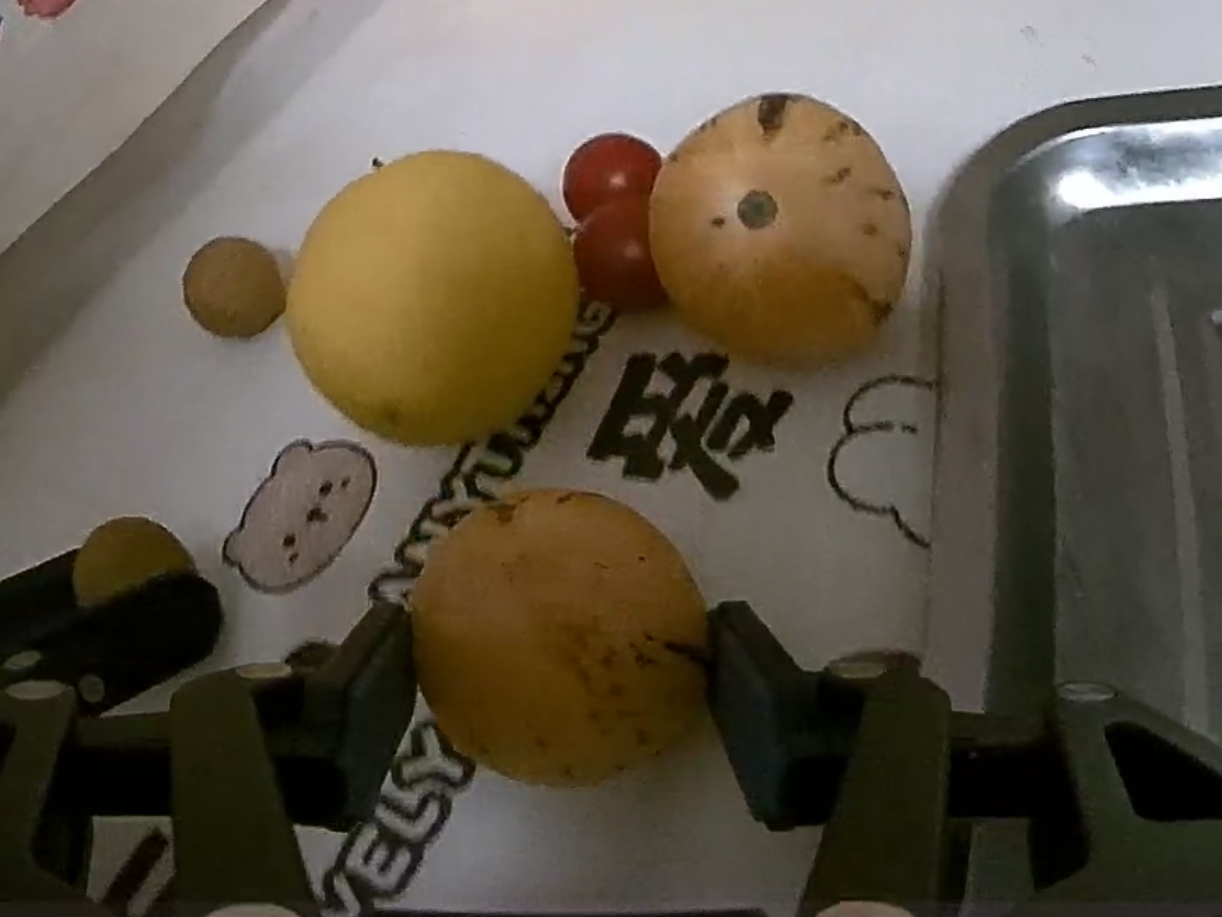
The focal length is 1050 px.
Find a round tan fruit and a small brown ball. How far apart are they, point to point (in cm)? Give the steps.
Round tan fruit: at (560, 615), depth ≈ 12.8 cm
Small brown ball: at (234, 287), depth ≈ 25.9 cm
Gap in the image plane ≈ 9.9 cm
Depth gap = 25.9 − 12.8 = 13.1 cm
Distance = √(gap in the image plane² + depth gap²) = √(9.9² + 13.1²) = 16.4 cm
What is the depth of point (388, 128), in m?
0.314
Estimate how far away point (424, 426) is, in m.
0.198
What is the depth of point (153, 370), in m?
0.275
